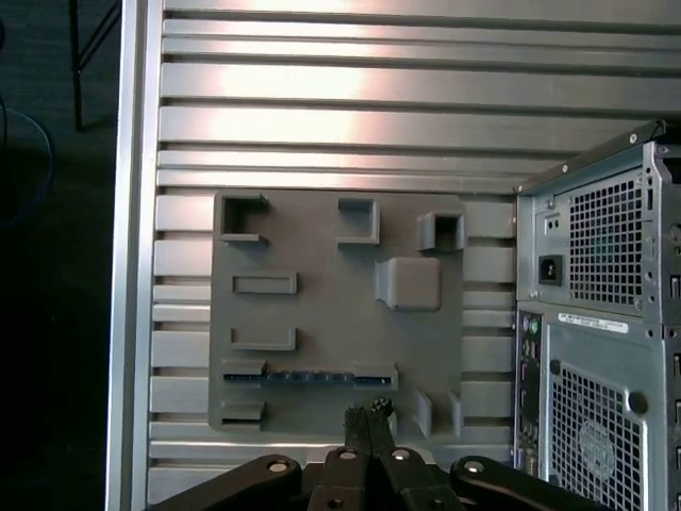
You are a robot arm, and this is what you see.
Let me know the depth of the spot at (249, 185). Estimated at 37.2 cm.
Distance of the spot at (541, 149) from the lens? Roughly 37.8 cm from the viewpoint.
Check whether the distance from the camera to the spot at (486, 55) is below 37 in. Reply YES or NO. YES
